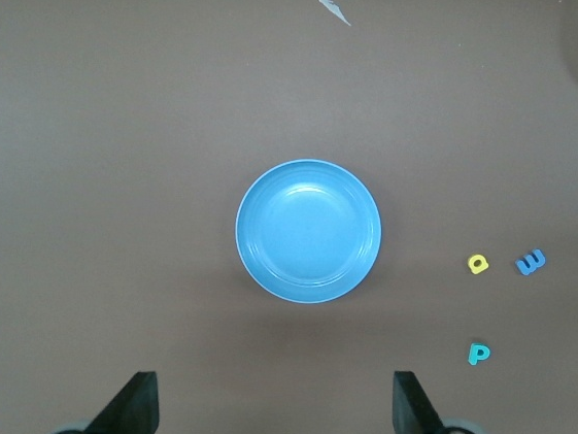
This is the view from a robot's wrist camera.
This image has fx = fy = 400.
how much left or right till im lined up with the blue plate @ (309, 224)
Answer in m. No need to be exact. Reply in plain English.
Close to 0.02 metres right.
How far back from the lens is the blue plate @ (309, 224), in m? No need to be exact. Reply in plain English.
It's 0.56 metres away.
